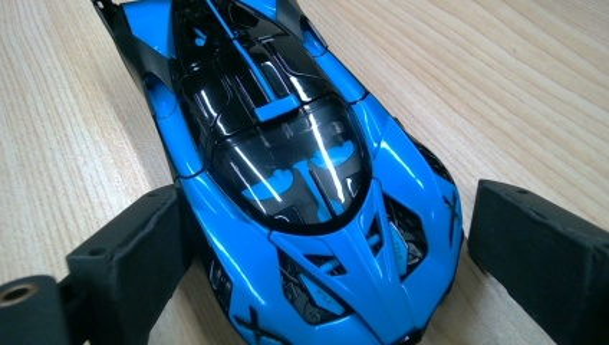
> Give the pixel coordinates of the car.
x=287, y=178
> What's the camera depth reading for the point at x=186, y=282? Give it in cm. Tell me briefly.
About 9.2 cm from the camera.
